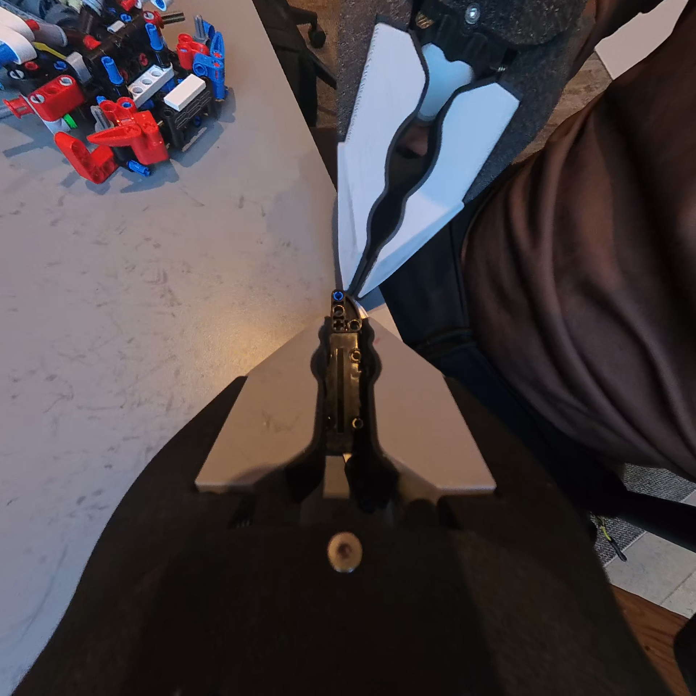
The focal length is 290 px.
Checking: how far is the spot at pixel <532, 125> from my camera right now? 11.9 cm
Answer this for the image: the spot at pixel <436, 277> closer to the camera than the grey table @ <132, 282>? No
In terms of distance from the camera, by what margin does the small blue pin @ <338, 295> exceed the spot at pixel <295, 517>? 2.1 cm
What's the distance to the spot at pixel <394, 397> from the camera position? 8.7 cm
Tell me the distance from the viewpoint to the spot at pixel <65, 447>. 12.1 cm
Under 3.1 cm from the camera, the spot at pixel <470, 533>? No
